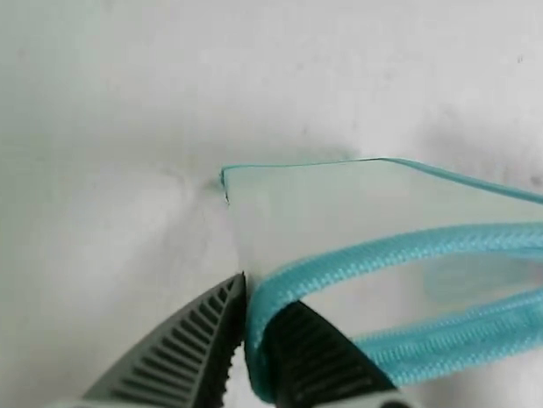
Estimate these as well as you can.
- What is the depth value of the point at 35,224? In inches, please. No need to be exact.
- Its depth is about 12 in.
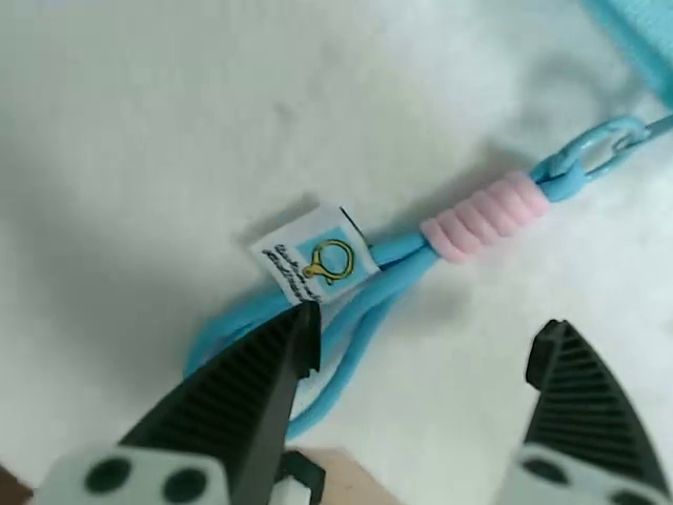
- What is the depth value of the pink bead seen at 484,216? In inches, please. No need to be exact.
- Its depth is about 6 in.
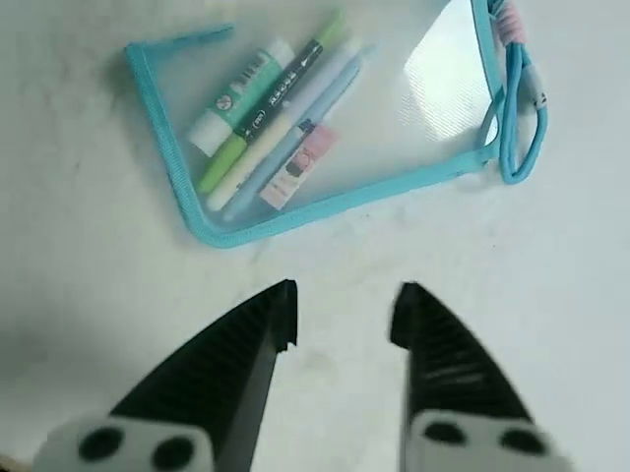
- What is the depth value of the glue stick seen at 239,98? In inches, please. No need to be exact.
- Its depth is about 11 in.
